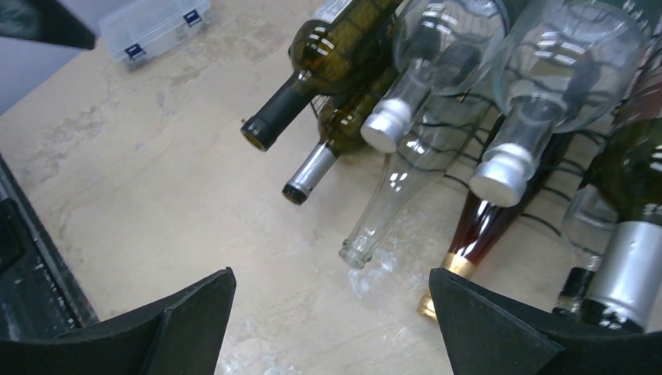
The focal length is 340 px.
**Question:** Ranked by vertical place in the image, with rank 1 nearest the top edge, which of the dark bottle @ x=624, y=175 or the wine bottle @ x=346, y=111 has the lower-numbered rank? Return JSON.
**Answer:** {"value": "the wine bottle"}

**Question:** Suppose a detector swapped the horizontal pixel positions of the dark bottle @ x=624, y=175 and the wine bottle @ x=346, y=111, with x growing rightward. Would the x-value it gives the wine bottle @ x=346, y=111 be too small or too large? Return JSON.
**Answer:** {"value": "too large"}

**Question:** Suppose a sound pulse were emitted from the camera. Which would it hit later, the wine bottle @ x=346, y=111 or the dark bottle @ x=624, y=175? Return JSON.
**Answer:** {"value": "the wine bottle"}

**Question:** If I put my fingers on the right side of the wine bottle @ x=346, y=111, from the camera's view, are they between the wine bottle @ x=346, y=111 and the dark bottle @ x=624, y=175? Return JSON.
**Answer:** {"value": "yes"}

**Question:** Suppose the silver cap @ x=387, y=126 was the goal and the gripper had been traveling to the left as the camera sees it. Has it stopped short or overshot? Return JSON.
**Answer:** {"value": "overshot"}

